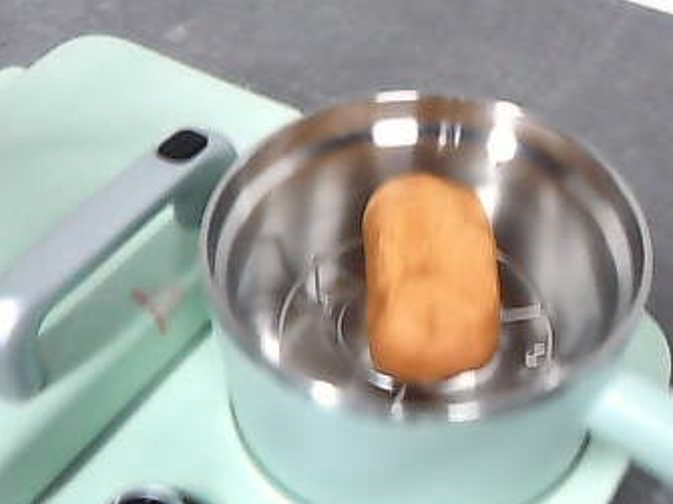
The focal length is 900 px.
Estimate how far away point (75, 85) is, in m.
0.45
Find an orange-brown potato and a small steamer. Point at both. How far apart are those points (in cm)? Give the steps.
Orange-brown potato: at (428, 278), depth ≈ 31.0 cm
Small steamer: at (376, 448), depth ≈ 29.3 cm
Difference across the image ≈ 6.0 cm
Depth difference = 31.0 - 29.3 = 1.7 cm
Straight-line distance = sqrt(difference across the image^2 + depth difference^2) = sqrt(6.0^2 + 1.7^2) = 6.2 cm
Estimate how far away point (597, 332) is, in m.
0.32
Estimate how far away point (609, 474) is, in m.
0.36
